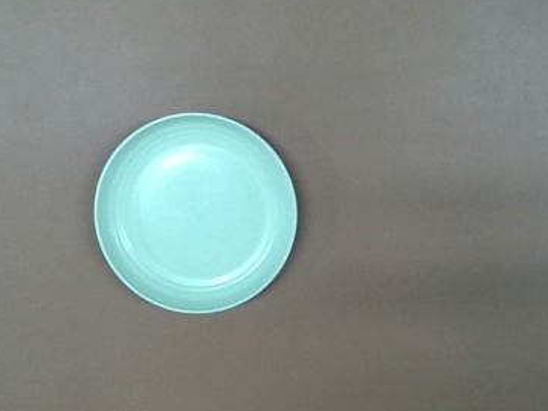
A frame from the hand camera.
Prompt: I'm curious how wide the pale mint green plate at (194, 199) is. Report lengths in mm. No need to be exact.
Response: 199

